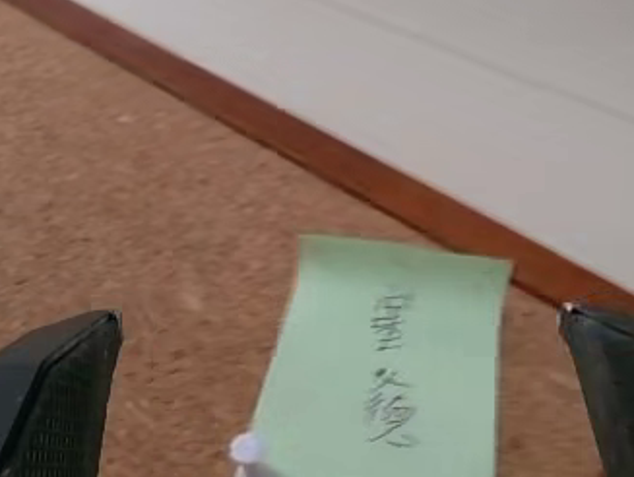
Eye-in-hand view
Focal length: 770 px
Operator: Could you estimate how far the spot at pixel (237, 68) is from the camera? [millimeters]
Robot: 294 millimeters.
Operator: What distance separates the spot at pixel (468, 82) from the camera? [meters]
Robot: 0.302 meters.
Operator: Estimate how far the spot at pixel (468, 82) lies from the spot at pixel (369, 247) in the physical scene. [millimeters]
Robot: 122 millimeters.
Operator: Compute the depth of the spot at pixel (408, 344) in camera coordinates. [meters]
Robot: 0.182 meters.
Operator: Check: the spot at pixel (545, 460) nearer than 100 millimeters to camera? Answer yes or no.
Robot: No.
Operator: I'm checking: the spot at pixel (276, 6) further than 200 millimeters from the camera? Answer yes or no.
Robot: Yes.
